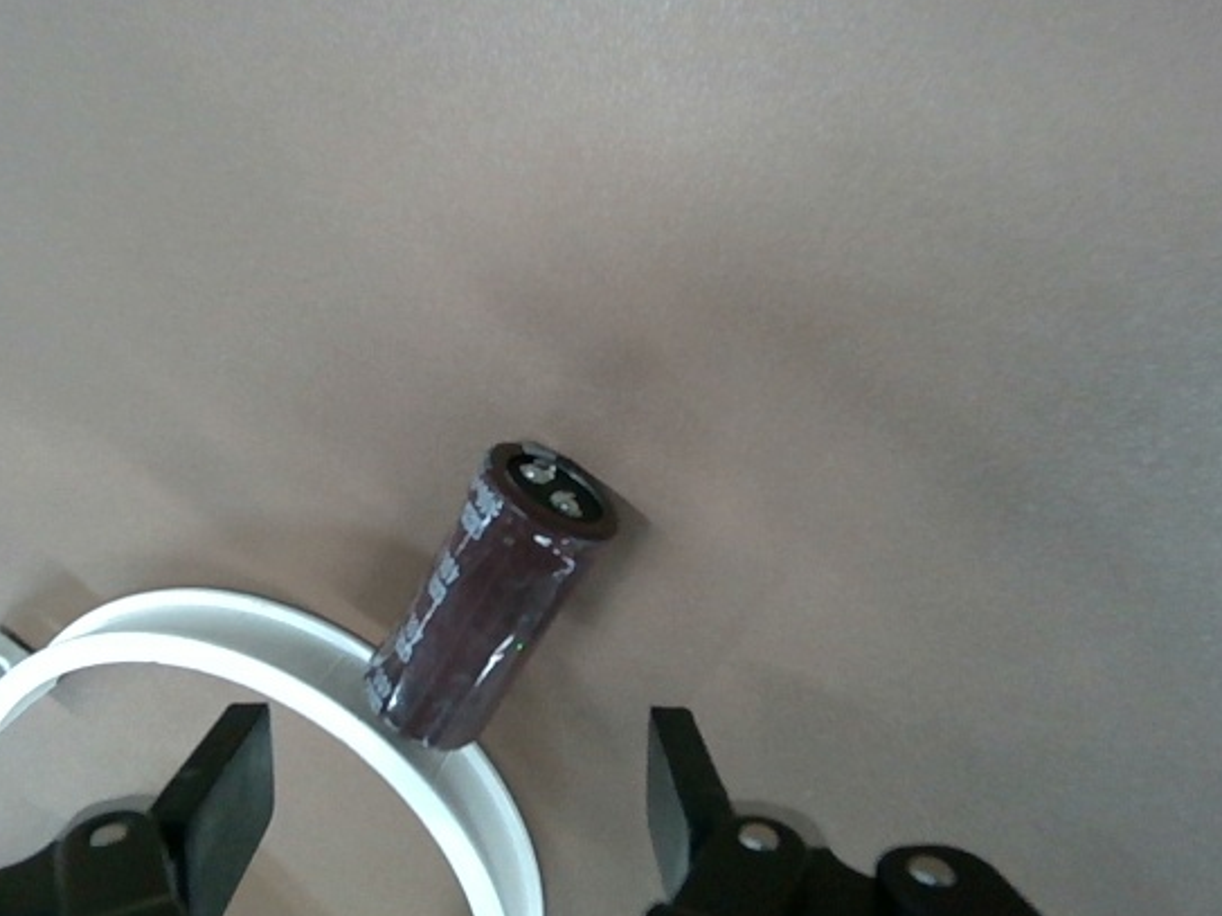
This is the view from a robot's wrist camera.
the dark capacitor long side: 66 mm
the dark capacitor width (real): 25 mm
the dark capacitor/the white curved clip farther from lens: The white curved clip
